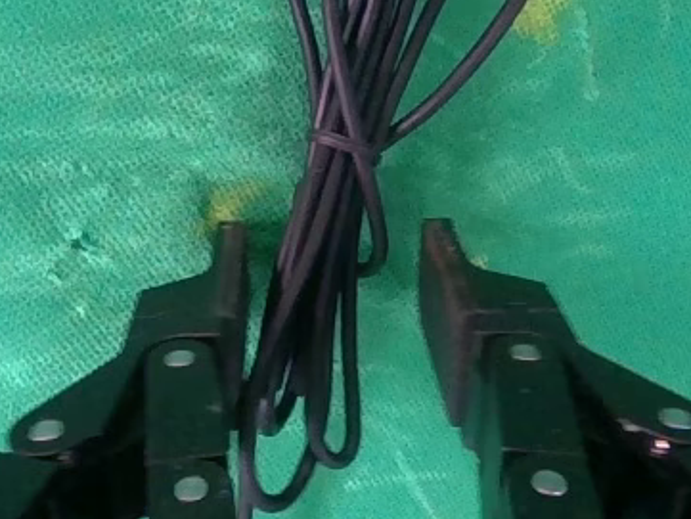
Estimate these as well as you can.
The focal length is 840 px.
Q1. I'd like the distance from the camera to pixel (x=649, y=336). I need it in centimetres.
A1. Pixel (x=649, y=336) sits about 20.9 centimetres away.

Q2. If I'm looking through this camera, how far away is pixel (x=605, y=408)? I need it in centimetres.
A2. Its depth is about 12.0 centimetres.

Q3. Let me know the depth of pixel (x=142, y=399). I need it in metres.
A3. About 0.124 metres from the camera.

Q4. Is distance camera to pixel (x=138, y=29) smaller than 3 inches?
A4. Nope.

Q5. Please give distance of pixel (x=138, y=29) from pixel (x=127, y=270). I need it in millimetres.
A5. Just about 48 millimetres.

